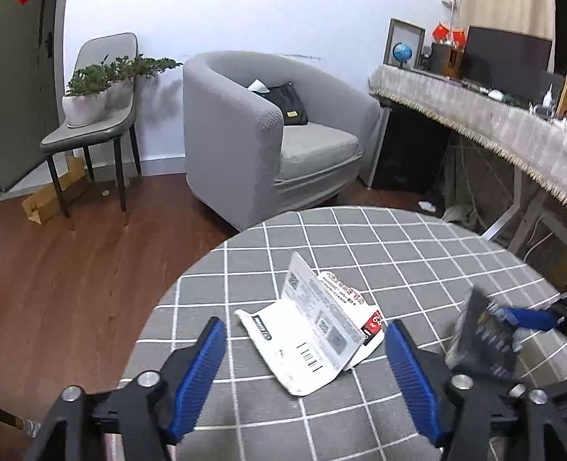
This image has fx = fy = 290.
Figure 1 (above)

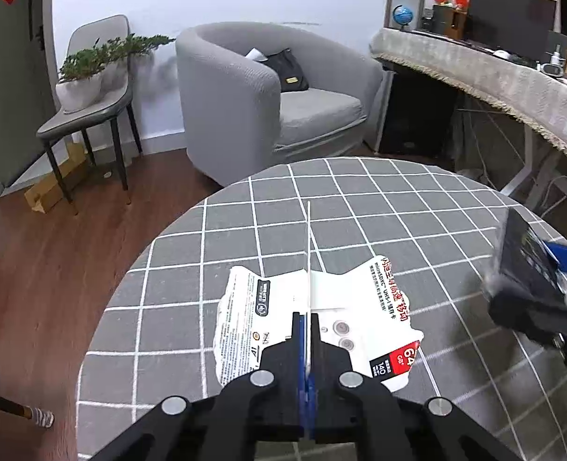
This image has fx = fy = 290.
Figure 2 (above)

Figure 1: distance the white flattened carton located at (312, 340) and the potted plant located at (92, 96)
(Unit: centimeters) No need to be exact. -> 123
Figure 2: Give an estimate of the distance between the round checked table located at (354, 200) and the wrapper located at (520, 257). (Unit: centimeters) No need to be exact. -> 16
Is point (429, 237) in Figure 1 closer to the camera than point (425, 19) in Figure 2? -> yes
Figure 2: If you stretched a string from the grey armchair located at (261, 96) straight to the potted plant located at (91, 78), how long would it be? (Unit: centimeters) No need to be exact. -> 79
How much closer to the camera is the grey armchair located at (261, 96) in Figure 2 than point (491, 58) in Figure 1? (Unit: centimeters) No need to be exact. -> 34
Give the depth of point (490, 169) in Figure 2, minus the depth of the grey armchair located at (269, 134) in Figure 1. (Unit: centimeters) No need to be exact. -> 42
